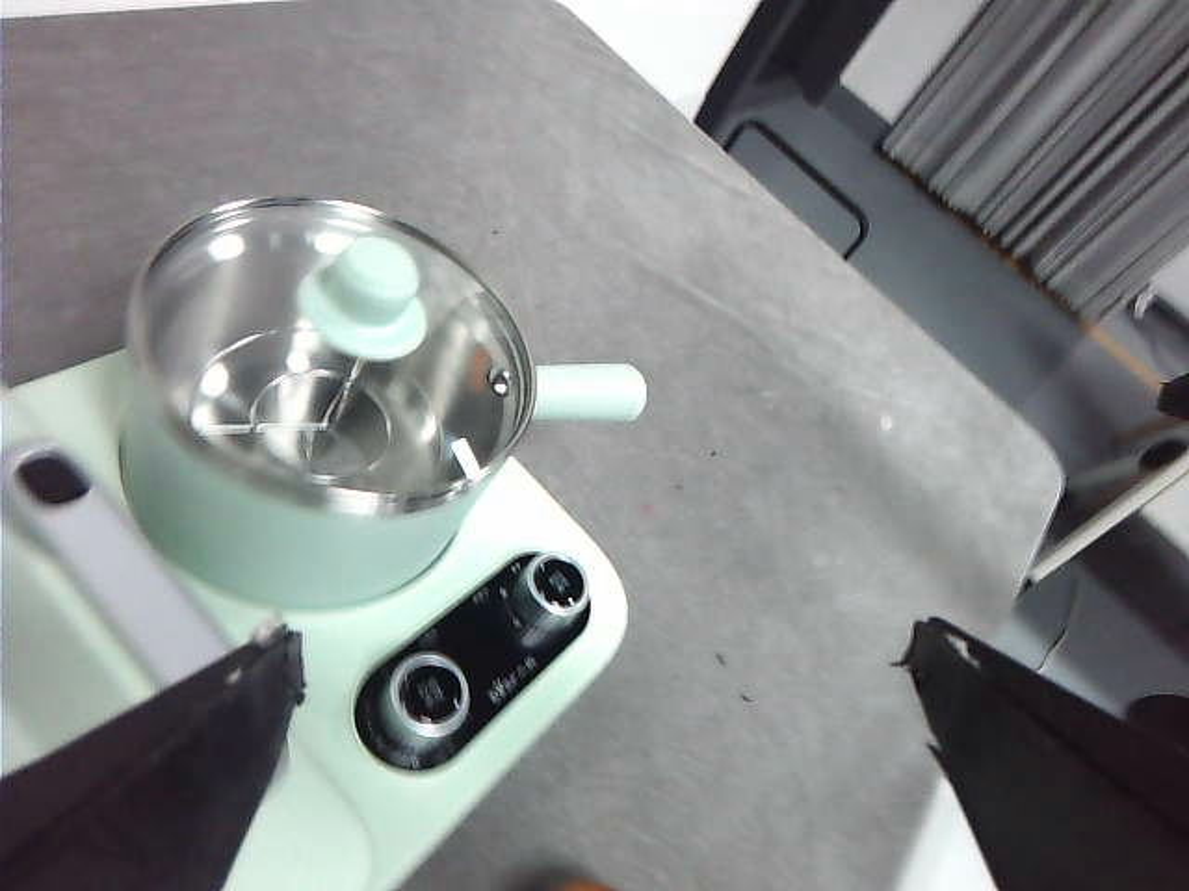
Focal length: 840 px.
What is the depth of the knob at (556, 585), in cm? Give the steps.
Real size ≈ 4.0 cm
Opposite edges: (520, 622), (577, 565)
Size in the image = sqrt((577 - 520)^2 + (622 - 565)^2) = 81 px
Depth = focal length * real size / size in the image = 840 * 4.0 / 81 = 41.5 cm
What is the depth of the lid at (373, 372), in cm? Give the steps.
Real size ≈ 15.5 cm
Opposite edges: (145, 269), (518, 438)
Size in the image = sqrt((518 - 145)^2 + (438 - 269)^2) = 409 px
Depth = focal length * real size / size in the image = 840 * 15.5 / 409 = 31.8 cm
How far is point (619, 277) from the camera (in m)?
0.709
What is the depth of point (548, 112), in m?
0.817
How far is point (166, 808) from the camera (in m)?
0.092
